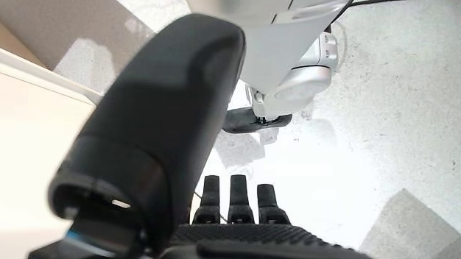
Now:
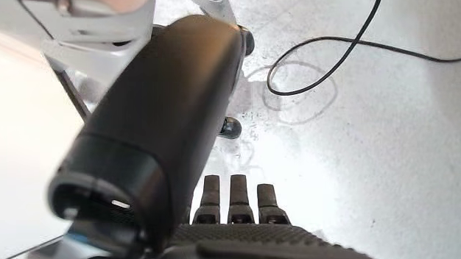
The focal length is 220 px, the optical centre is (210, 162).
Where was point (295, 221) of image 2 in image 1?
[378, 189]
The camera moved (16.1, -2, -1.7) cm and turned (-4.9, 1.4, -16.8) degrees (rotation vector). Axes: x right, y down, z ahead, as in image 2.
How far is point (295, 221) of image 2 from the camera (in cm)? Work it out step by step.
In image 1: (378, 189)
Lens distortion: small
With the camera's turn undone = (378, 189) rotated by (4.9, -1.4, 16.8) degrees = (355, 215)
Parallax in x = 355 − 295 = 60 px
Pixels from centre = 355 − 210 = 145 px
Depth = (focal length × move right − pixels from centre × move ahead) / parallax = (220 × 16.1 − 145 × (-1.7)) / 60 = (3542 − (-246.5)) / 60 = 3788.5 / 60 = 63.1 cm
